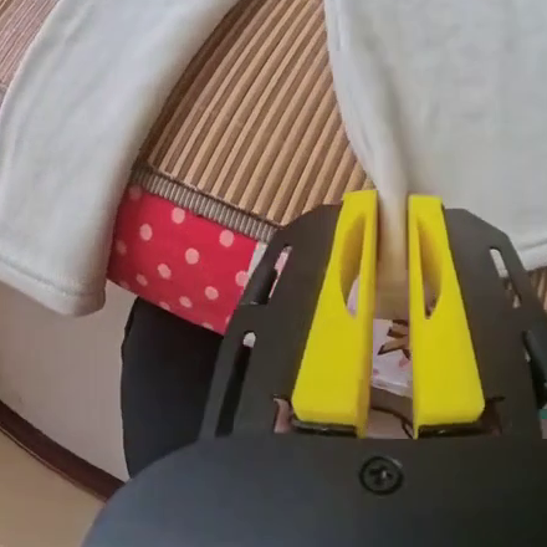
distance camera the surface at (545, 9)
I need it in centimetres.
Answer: 15.8
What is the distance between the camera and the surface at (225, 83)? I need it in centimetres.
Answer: 19.8
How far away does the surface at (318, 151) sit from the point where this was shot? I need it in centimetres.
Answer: 19.4
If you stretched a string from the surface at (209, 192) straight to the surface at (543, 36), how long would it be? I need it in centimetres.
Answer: 26.1
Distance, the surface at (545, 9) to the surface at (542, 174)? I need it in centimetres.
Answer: 14.6
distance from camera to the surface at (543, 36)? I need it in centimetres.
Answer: 16.1
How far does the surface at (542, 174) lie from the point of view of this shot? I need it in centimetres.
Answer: 17.0
